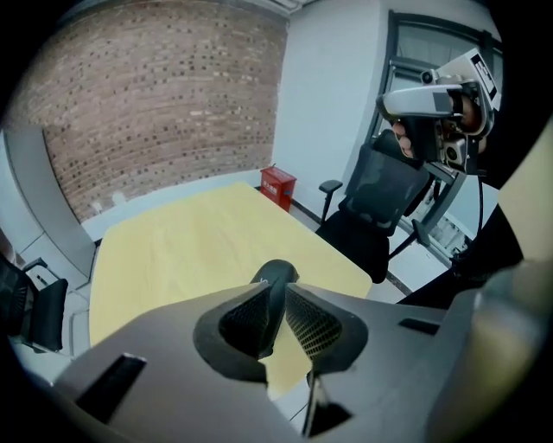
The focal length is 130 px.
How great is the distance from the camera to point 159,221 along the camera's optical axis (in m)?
0.33

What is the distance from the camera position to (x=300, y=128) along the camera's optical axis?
1302mm

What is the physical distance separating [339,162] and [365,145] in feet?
1.17

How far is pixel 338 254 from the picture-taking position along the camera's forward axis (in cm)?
30.7

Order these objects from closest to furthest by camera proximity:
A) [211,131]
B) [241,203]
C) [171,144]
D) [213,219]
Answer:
1. [213,219]
2. [241,203]
3. [171,144]
4. [211,131]

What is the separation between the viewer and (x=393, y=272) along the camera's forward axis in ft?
3.39

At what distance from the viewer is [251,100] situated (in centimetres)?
118.9

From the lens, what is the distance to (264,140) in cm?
162.0

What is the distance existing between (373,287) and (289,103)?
2.21 m

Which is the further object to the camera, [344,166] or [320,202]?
[320,202]

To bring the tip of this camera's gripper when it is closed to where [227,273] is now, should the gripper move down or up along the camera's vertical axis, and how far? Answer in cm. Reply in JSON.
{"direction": "down", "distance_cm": 6.1}

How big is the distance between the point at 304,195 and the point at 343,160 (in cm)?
66.4

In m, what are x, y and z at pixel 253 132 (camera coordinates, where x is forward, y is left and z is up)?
(1.461, 0.311, 1.093)

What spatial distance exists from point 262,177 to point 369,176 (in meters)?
1.00

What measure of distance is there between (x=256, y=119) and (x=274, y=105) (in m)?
0.33

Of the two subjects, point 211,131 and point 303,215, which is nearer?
point 211,131

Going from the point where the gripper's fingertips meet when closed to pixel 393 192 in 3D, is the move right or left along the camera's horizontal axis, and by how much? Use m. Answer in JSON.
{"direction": "right", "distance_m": 0.758}

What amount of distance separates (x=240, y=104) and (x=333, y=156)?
1168mm

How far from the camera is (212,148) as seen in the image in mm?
1287

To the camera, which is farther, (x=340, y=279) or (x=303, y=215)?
(x=303, y=215)

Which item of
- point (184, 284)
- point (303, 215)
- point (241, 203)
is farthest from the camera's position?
point (303, 215)

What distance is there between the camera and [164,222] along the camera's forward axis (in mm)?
329

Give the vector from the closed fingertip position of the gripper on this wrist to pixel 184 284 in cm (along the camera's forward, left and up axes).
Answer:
(10.8, 20.0, -8.0)

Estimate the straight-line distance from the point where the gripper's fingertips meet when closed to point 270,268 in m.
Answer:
0.11

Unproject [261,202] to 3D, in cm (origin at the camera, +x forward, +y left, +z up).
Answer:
(46.0, 6.0, 6.1)

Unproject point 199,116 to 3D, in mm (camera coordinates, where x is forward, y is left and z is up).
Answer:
(991, 797, 1038)

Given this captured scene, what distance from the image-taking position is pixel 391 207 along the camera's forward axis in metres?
0.72
